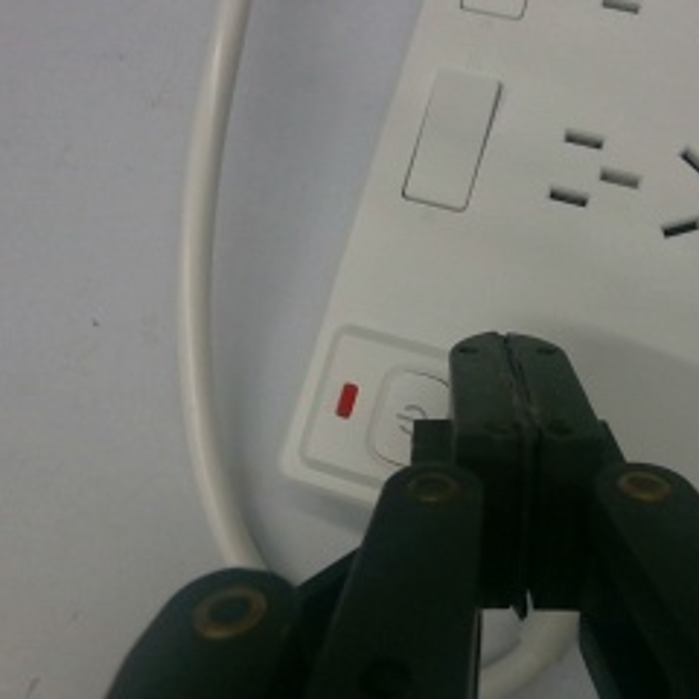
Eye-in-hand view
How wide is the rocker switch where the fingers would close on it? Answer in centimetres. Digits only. 1.4
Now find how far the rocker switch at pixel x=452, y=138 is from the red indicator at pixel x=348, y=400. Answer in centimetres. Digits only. 5.8
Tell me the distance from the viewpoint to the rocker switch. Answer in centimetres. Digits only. 13.0
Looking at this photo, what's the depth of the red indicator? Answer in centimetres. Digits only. 12.4
